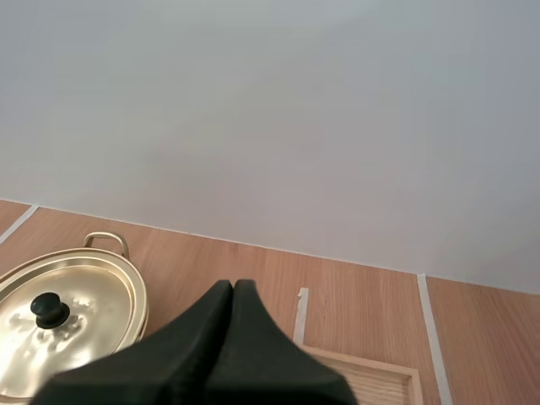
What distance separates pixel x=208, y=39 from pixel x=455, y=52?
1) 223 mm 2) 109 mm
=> 1)
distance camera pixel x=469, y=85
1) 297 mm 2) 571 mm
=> 1)
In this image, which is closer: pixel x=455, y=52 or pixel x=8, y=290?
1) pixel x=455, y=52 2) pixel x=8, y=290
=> 1)
